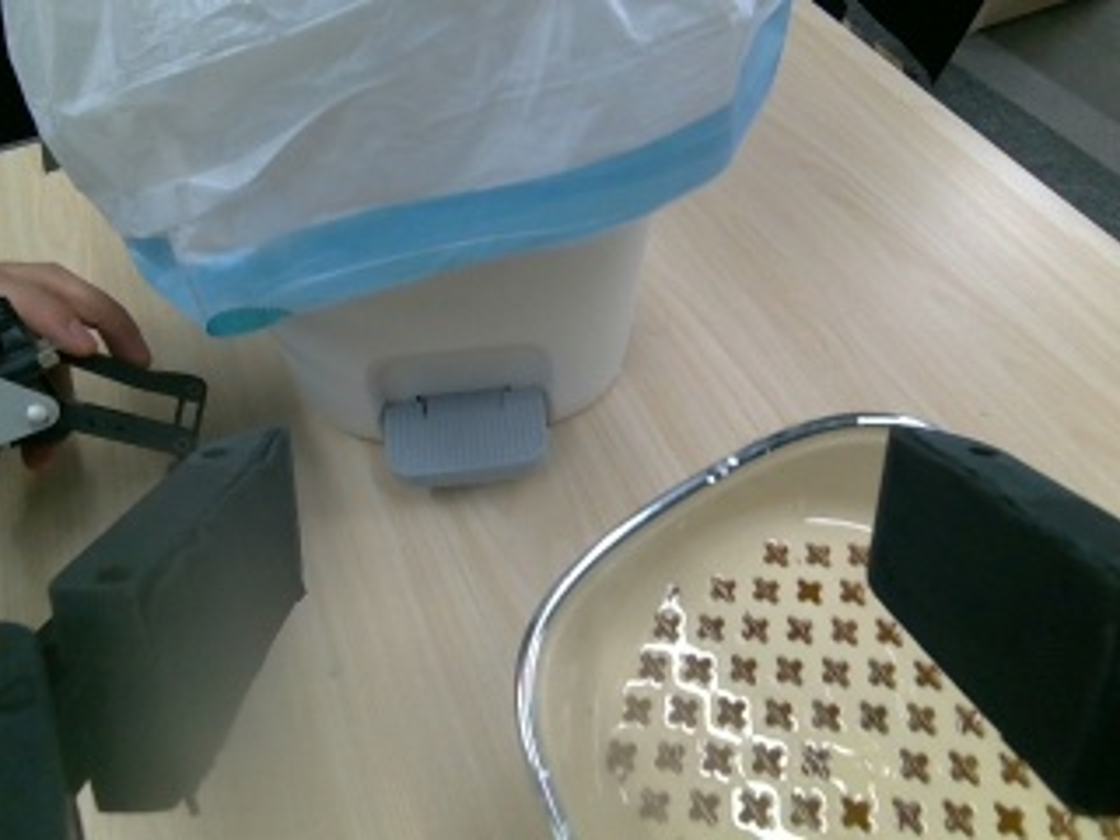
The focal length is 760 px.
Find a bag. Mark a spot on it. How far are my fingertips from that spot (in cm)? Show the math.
Where the fingertips would meet: pixel (576, 476), depth ≈ 11.2 cm
Bag: pixel (323, 148), depth ≈ 17.7 cm
Forward = object depth - fingertip depth = 17.7 - 11.2 = 6.5 cm
Right of the fingertips ≈ -5.4 cm
Down from the fingertips ≈ -7.2 cm
Straight-line distance = √(forward² + right² + down²) = √(6.5² + (-5.4)² + (-7.2)²) = 11.1 cm
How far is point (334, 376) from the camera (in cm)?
30.8
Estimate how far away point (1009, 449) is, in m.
0.340
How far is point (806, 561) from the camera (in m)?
0.205
